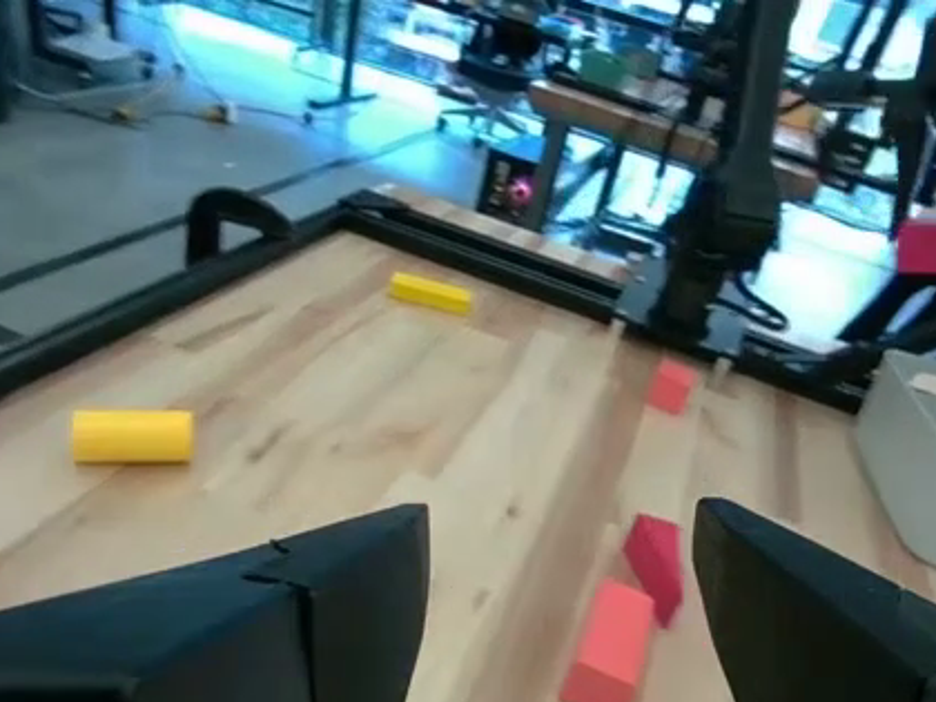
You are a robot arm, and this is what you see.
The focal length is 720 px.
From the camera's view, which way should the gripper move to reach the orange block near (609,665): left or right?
right
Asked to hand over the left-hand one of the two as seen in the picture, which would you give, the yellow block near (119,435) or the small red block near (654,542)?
the yellow block
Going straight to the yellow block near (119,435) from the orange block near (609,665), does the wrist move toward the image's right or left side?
left
